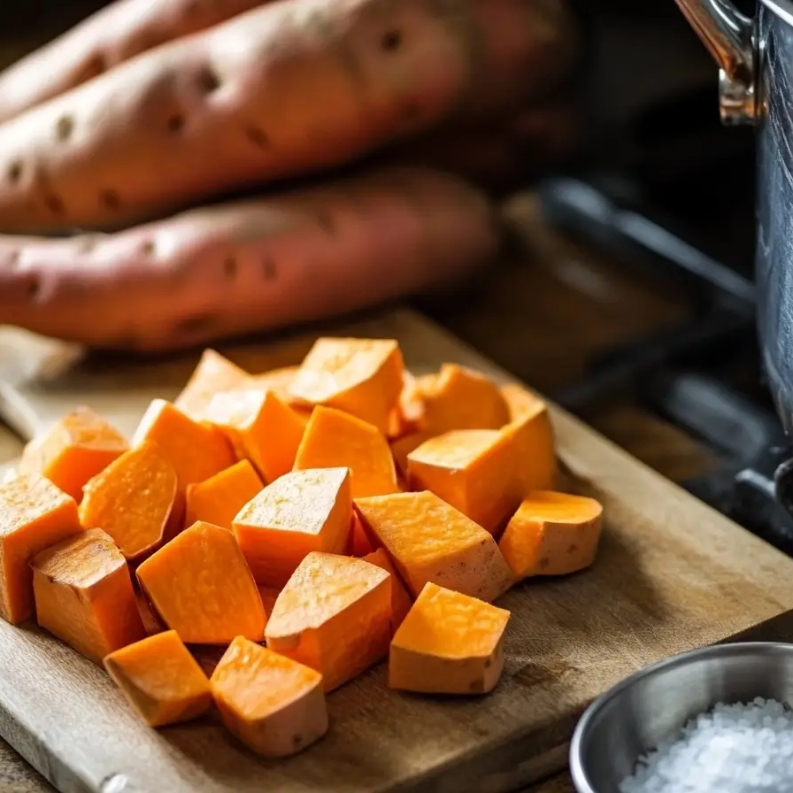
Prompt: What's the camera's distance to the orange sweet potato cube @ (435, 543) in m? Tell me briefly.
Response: 0.454 m.

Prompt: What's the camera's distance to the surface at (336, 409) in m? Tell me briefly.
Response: 0.491 m.

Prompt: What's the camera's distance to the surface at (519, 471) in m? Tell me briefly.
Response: 0.484 m.

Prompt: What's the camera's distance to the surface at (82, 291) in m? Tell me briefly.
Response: 0.554 m.

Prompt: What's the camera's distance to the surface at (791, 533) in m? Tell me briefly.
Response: 0.490 m.

